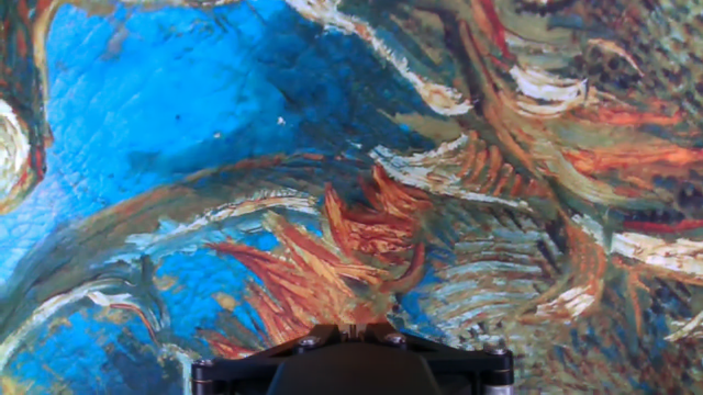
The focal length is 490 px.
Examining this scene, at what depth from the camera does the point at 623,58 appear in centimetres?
26.8

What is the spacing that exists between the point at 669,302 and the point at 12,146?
0.38m

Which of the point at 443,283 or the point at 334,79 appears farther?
the point at 443,283

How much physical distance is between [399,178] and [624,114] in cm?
12.8

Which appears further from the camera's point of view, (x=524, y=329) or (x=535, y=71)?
(x=524, y=329)

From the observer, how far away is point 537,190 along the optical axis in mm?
278

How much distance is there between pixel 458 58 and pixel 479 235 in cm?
9.9

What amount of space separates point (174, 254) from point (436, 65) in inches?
7.11

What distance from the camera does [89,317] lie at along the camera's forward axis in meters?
0.29

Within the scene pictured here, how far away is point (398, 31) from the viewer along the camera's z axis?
263 mm

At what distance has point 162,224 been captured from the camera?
0.28 metres

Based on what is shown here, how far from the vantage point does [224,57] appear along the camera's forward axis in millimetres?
264

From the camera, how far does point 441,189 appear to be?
0.28m

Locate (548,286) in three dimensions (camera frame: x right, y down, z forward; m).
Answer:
(0.112, 0.048, 0.289)

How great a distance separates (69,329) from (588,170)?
0.31 m

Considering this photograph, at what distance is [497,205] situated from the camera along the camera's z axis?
0.920 feet

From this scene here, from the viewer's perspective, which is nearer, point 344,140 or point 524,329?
point 344,140

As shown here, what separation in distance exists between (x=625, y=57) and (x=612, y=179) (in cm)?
6.6

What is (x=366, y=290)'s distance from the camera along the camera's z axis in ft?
0.95

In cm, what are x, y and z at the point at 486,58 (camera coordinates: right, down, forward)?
(7.0, -7.8, 26.5)

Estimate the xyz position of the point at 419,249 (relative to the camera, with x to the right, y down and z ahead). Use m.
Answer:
(0.037, 0.026, 0.285)
